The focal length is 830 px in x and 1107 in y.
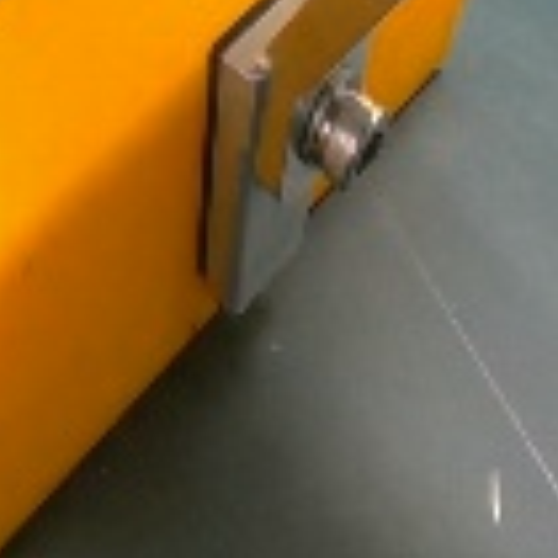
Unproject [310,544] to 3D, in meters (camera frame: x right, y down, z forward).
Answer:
(0.005, 0.032, 0.136)

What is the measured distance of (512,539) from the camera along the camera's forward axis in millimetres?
143

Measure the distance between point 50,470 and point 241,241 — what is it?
1.71 inches

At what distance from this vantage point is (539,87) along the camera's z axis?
7.92 inches

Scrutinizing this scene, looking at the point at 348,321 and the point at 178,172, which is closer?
the point at 178,172

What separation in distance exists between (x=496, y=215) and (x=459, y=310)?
0.88 inches

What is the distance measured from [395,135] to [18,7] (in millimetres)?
89

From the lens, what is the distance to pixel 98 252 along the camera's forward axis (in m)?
0.124

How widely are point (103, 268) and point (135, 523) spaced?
3.2cm

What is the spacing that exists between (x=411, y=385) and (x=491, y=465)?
0.017m

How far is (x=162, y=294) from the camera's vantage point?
149 millimetres

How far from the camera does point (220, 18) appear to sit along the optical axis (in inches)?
5.29

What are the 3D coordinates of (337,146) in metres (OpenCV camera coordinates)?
(0.008, -0.015, 0.130)

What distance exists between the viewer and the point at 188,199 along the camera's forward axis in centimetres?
14.1

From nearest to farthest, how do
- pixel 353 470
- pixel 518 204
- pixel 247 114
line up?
pixel 247 114, pixel 353 470, pixel 518 204

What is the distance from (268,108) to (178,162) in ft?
0.055

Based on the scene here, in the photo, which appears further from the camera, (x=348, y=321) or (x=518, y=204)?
(x=518, y=204)

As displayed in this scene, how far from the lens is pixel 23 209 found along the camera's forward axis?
0.360 feet

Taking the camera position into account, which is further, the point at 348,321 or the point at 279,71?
the point at 348,321

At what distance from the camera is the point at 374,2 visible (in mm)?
126

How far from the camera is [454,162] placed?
186mm

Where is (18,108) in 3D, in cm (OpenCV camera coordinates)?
(-3.8, -1.9, 11.8)

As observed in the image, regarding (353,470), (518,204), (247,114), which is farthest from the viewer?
(518,204)
